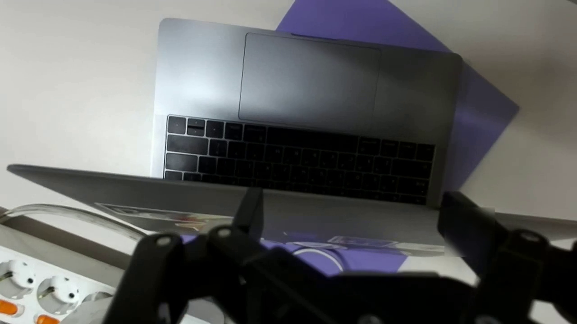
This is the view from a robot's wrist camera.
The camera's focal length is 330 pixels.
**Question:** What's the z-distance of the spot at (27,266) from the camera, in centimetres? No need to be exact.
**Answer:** 32

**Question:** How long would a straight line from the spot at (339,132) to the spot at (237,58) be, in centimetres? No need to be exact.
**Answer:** 13

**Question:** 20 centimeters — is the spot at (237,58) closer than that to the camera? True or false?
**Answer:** false

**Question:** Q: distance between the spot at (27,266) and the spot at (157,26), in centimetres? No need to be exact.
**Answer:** 27

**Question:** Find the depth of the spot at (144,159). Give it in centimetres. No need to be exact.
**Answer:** 35

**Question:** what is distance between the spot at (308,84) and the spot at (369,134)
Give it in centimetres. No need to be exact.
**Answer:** 8

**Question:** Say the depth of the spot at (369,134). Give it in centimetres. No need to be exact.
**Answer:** 34

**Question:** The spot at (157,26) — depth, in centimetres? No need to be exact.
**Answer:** 33

